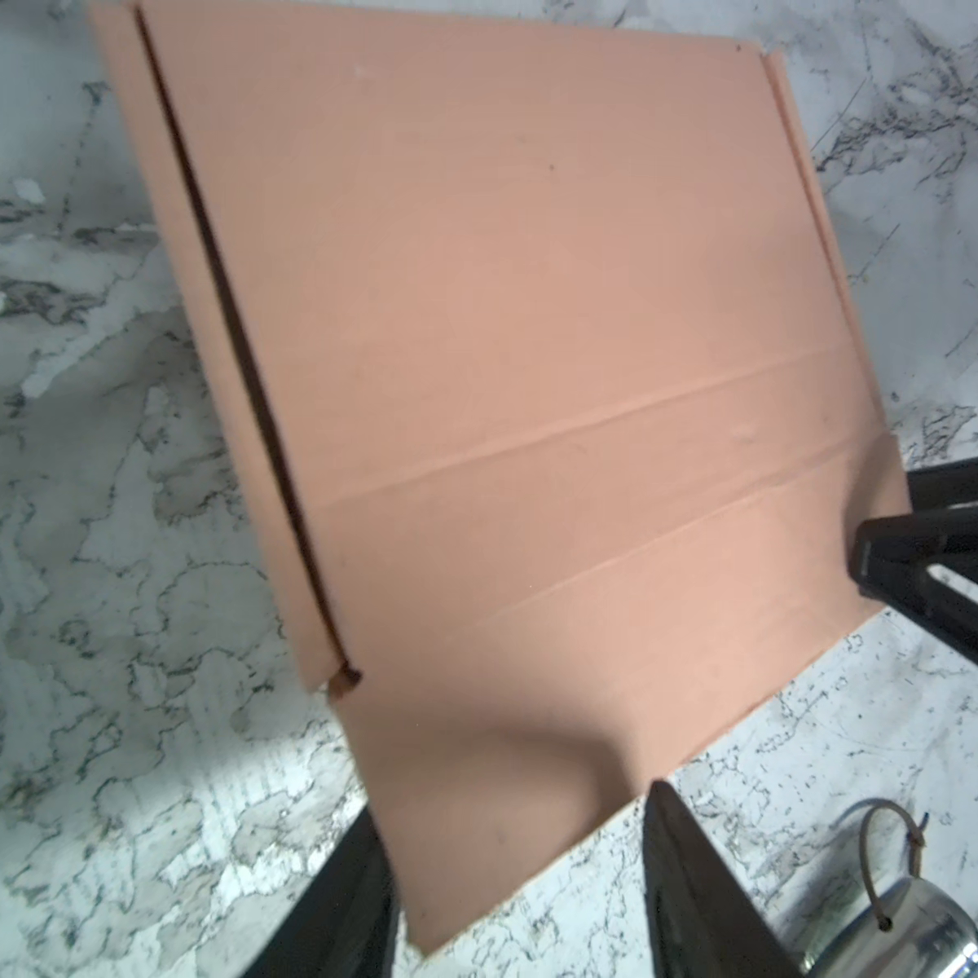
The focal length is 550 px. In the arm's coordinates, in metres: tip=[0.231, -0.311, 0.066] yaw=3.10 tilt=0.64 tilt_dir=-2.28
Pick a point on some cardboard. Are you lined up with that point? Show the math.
Cardboard: pixel (495, 229)
Going straight down, the gripper lands at: (517, 807)
Error right in the image ≈ -0.006 m
Error up in the image ≈ 0.092 m
Image right, in the arm's axes = (cos(yaw), sin(yaw)) = (cos(3.10), sin(3.10)) = (-0.999, 0.042)
Image up, in the arm's axes = (-sin(yaw), cos(yaw)) = (-0.042, -0.999)
Move = error right × image right + error up × image up = -0.006 × (-0.999, 0.042) + 0.092 × (-0.042, -0.999) = (0.002, -0.092) m
New position = tip + move = (0.231, -0.311) + (0.002, -0.092) = (0.233, -0.403) m
Distance to move = √(0.002² + (-0.092)²) = 0.092 m
Lined up (within 0.02 m)? 0.092 ≥ 0.02, so no
